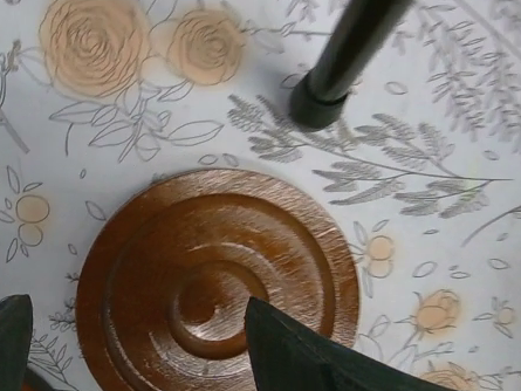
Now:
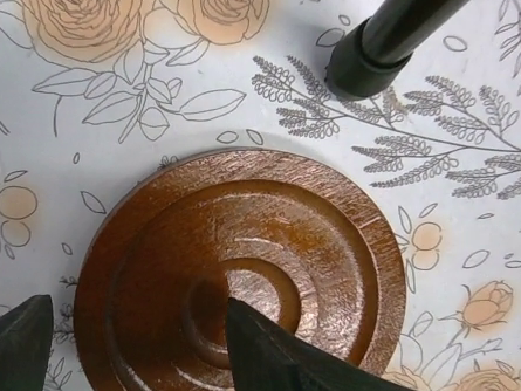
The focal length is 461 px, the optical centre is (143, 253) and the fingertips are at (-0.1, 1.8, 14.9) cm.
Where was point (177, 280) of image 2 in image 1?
[163, 278]
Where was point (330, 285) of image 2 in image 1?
[294, 286]
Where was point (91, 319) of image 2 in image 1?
[91, 310]
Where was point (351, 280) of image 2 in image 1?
[313, 282]
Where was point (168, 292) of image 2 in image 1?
[156, 288]
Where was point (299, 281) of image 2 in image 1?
[267, 282]
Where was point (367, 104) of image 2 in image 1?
[324, 135]
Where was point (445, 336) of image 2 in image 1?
[401, 338]
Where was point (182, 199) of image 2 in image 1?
[167, 209]
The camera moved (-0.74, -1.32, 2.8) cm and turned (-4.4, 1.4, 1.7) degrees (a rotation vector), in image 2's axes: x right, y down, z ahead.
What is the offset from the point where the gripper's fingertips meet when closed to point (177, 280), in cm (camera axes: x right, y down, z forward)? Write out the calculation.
Match in image 1: (163, 278)
Lens distortion: small
Without the rotation = (163, 278) rotated by (4.4, -1.4, -1.7) degrees = (152, 242)
Shift in y = 242 - 280 = -38 px
Pixels from centre = 242 - 253 = -11 px
Depth = (focal length * move down - pixels from centre * move ahead) / shift = (461 * (-1.32) - (-11) * 2.8) / (-38) = (-608.52 - (-30.8)) / (-38) = -577.72 / (-38) = 15.2 cm
Right of the camera = (x - centre x) * depth / focal length = (177 - 143) * 15.2 / 461 = 1.1 cm
Down from the camera = (y - centre y) * depth / focal length = (280 - 253) * 15.2 / 461 = 0.9 cm
From the fingertips = (right, down, depth) - fingertips = (1.1, 0.9, 15.2) - (-0.1, 1.8, 14.9) = (1.2, -0.9, 0.3) cm
Is that point where the fingertips would close? maybe
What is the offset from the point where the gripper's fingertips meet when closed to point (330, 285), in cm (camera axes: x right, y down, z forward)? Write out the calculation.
Match in image 1: (294, 286)
Lens distortion: small
Without the rotation = (294, 286) rotated by (4.4, -1.4, -1.7) degrees = (282, 246)
Shift in x = 282 - 330 = -48 px
Pixels from centre = 282 - 143 = 139 px
Depth = (focal length * move right - pixels from centre * move ahead) / shift = (461 * (-0.74) - 139 * 2.8) / (-48) = (-341.14 - 389.2) / (-48) = -730.34 / (-48) = 15.2 cm
Right of the camera = (x - centre x) * depth / focal length = (330 - 143) * 15.2 / 461 = 6.2 cm
Down from the camera = (y - centre y) * depth / focal length = (285 - 253) * 15.2 / 461 = 1.1 cm
From the fingertips = (right, down, depth) - fingertips = (6.2, 1.1, 15.2) - (-0.1, 1.8, 14.9) = (6.3, -0.7, 0.3) cm
Is that point where the fingertips would close? no
